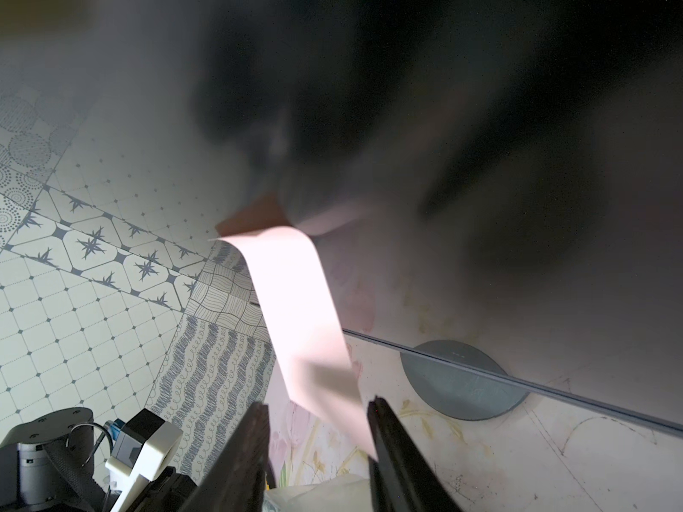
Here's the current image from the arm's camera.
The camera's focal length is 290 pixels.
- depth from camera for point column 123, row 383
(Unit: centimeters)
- Roughly 55.5 centimeters.
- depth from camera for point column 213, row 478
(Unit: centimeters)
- Roughly 6.1 centimeters.
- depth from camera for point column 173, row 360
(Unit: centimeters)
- Roughly 62.3 centimeters.
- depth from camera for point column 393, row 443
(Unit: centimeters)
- Roughly 7.5 centimeters.
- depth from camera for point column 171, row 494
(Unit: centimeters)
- Roughly 27.3 centimeters.
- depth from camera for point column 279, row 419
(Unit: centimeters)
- Roughly 64.8 centimeters.
